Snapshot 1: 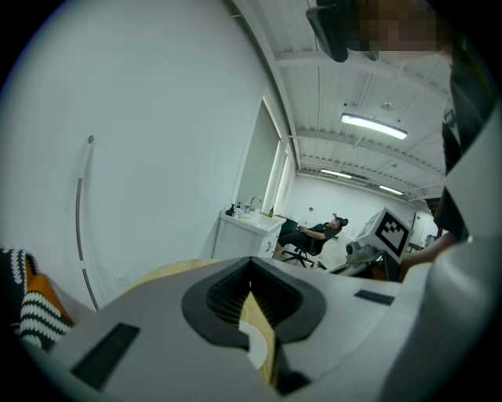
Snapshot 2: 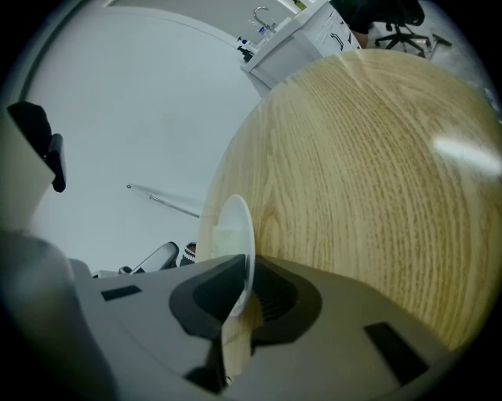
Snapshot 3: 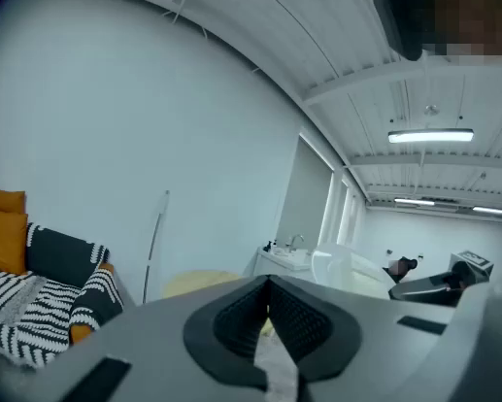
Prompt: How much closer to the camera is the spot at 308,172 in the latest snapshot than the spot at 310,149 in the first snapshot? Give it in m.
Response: 1.07

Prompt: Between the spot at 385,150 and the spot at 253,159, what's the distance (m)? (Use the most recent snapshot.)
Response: 2.40

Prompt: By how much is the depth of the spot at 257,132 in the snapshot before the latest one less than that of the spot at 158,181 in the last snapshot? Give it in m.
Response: 0.72

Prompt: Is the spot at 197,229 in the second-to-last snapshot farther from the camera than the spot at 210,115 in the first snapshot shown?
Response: Yes

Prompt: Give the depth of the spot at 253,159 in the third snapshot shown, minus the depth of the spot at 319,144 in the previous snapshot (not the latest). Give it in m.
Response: 1.27

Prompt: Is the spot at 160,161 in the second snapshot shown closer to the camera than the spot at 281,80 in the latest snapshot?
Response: Yes

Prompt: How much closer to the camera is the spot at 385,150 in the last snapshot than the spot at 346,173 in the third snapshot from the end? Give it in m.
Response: 1.73

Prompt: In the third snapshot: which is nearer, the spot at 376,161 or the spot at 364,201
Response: spot at 376,161

